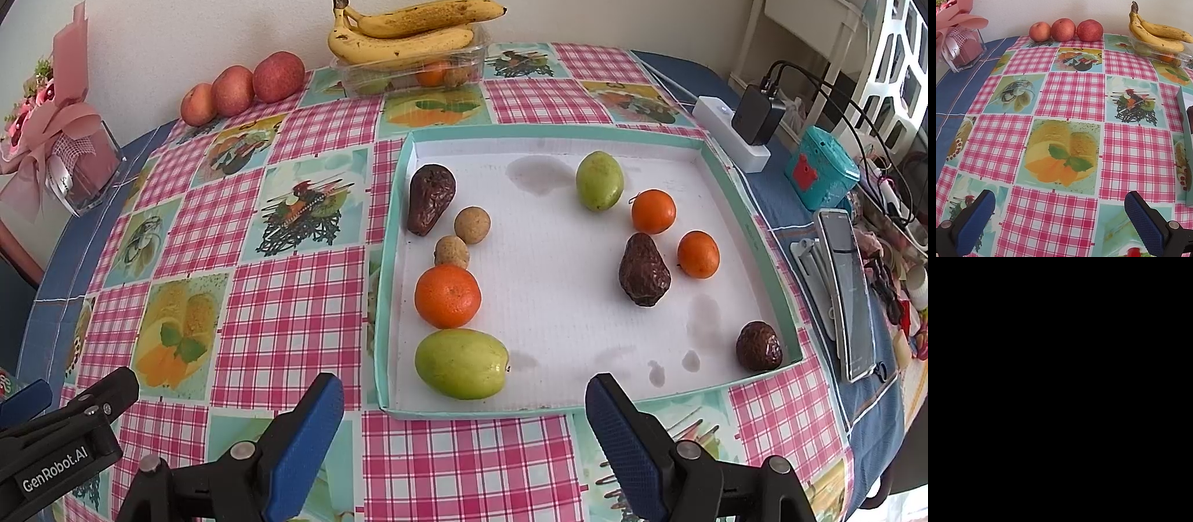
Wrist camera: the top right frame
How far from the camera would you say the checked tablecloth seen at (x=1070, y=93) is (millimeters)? Its depth is about 296mm.
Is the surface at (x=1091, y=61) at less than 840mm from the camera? Yes
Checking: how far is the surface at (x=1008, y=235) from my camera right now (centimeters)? The surface at (x=1008, y=235) sits about 16.5cm away.
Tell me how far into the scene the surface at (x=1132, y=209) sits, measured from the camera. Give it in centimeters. The surface at (x=1132, y=209) sits about 8.8cm away.
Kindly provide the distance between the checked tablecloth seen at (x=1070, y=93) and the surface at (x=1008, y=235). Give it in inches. 10.4in
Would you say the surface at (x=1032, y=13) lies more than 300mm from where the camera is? Yes
